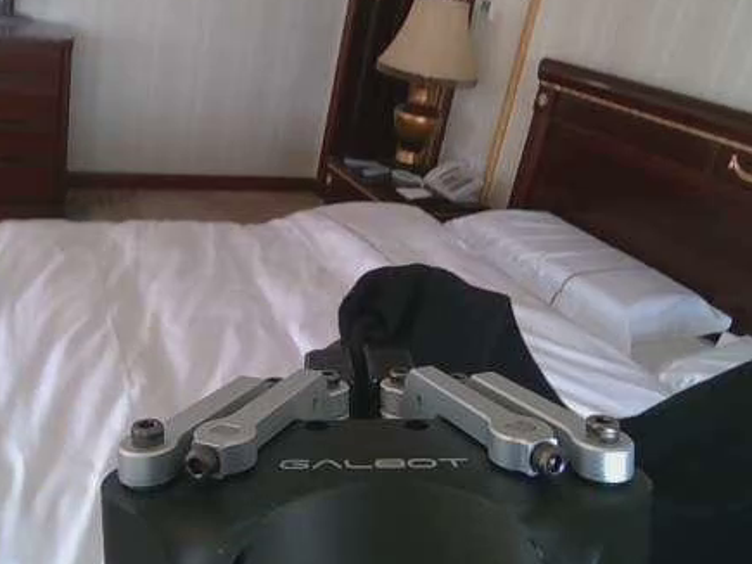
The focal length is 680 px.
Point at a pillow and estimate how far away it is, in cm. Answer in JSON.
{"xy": [602, 289], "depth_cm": 186.3}
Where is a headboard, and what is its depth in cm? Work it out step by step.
Position in the image: (737, 203)
Edges: (679, 279), (725, 107)
Size in the image = sqrt((725 - 679)^2 + (279 - 107)^2) = 178 px
Real size: about 51.7 cm
Distance from the camera = focal length * real size / size in the image = 680 * 51.7 / 178 = 197.5 cm
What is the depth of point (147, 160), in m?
3.83
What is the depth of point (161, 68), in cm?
367.7
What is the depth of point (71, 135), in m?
3.61
